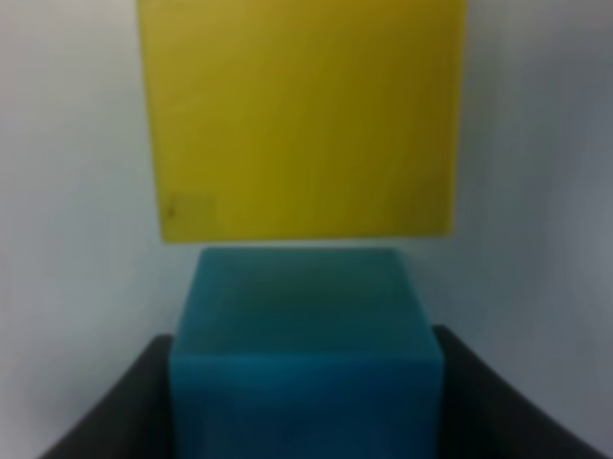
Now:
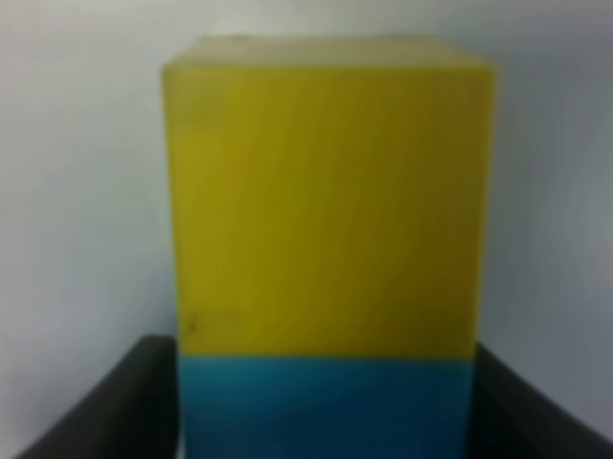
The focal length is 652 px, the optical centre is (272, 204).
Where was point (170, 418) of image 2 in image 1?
on the gripper
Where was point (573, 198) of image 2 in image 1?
[586, 112]
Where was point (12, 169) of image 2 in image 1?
[12, 70]
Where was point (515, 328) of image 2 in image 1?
[523, 251]
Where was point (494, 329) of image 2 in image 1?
[501, 251]
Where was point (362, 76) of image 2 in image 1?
out of view
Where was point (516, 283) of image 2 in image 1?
[525, 202]
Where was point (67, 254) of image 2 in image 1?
[67, 161]
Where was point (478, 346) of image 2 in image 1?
on the gripper
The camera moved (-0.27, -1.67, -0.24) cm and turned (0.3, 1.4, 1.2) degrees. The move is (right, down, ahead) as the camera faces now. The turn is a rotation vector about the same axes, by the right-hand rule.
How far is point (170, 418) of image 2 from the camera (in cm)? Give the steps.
Same point in image 1: it moves with the camera, so can't triangulate
Depth by eye ≈ 11.1 cm
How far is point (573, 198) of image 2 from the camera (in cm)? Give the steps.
Same point in image 1: (586, 112)
Lens distortion: small
Corrected for the turn = (586, 112) rotated by (-0.3, -1.4, -1.2) degrees = (564, 110)
Disparity in y = 110 - 198 = -88 px
Pixels from centre = 110 - 204 = -94 px
Depth = (focal length × move down - pixels from centre × move ahead) / disparity = (652 × (-1.67) - (-94) × (-0.24)) / (-88) = (-1088.84 - 22.56) / (-88) = -1111.4 / (-88) = 12.6 cm
